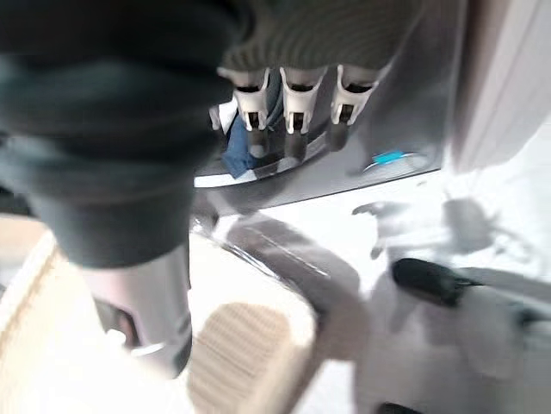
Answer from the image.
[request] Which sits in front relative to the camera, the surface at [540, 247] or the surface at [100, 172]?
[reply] The surface at [100, 172].
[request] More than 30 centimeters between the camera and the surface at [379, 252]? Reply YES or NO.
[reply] YES.
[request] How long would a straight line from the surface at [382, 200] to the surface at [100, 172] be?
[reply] Approx. 61.3 centimeters.
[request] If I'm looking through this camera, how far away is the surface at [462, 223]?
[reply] Approx. 52.6 centimeters.
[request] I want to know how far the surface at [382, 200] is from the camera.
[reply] Approx. 59.5 centimeters.
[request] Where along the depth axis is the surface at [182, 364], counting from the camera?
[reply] Approx. 14.4 centimeters.
